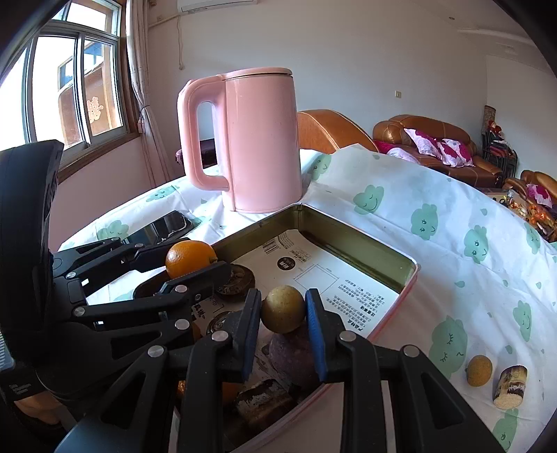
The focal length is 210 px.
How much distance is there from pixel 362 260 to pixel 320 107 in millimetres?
2343

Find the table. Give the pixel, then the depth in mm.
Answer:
(452, 251), 220 mm

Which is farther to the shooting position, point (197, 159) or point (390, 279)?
point (197, 159)

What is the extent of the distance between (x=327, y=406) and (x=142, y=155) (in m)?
2.110

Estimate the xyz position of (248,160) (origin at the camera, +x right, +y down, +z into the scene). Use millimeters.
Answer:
(-45, -109, 279)

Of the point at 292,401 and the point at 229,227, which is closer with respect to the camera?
the point at 292,401

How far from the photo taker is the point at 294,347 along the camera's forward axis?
11.1 cm

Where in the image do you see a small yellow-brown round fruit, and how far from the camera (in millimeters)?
[282, 308], 106 millimeters

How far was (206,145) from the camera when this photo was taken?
1596mm

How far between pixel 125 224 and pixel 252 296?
312 millimetres

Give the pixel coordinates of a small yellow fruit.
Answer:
[479, 370]

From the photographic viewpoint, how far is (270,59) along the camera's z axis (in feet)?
5.258

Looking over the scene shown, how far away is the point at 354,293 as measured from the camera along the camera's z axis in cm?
18.8

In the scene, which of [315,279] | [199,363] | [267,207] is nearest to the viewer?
[199,363]

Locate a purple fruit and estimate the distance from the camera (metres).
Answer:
(292, 352), 0.111 metres

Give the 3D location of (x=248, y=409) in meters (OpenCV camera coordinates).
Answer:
(-0.018, 0.092, 0.089)

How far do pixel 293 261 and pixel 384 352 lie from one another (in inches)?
6.41

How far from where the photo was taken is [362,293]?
0.609 ft

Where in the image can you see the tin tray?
[410, 270]

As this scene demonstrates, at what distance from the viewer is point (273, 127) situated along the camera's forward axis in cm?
25.8

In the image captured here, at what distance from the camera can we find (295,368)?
0.355 feet

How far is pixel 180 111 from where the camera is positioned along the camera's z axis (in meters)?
0.210
